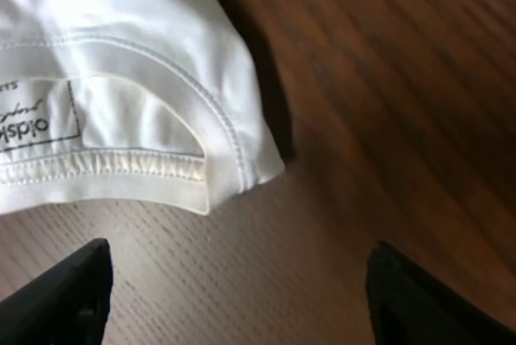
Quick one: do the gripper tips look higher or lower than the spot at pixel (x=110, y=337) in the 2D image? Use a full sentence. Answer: The gripper tips are higher in the 2D image.
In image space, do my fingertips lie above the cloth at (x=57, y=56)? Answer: No.
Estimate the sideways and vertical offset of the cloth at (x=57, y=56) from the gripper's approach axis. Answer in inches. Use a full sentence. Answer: The sideways and vertical offset from the gripper's axis to the cloth at (x=57, y=56) is 3.0in left and 1.3in up.
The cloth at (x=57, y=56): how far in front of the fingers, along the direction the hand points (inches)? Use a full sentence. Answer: Moving straight along its axis, the tool tip reaches the level of the cloth at (x=57, y=56) after 3.4in.
